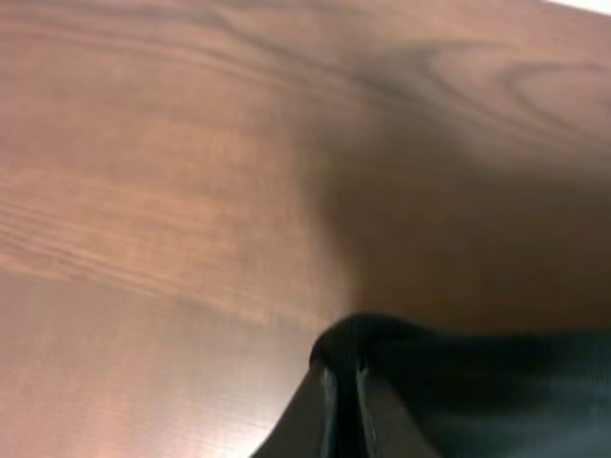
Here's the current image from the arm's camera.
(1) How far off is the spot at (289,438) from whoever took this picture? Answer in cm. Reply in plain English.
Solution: Roughly 5.9cm from the viewpoint.
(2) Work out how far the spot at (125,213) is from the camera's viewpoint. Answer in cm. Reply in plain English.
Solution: Somewhere near 34.0cm.
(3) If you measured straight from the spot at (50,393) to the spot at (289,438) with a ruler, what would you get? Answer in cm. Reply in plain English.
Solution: Just about 32.1cm.
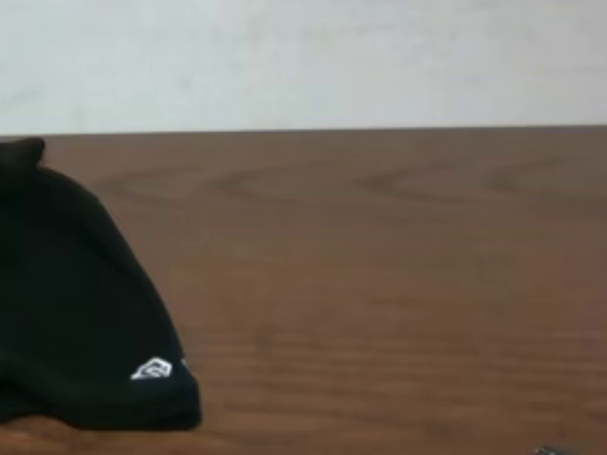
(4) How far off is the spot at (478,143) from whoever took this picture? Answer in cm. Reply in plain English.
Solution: Roughly 64.1cm from the viewpoint.
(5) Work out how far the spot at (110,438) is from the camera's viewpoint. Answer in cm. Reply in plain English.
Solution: Somewhere near 31.6cm.
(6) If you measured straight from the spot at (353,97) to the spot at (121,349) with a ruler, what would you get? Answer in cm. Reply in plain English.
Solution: Just about 35.4cm.
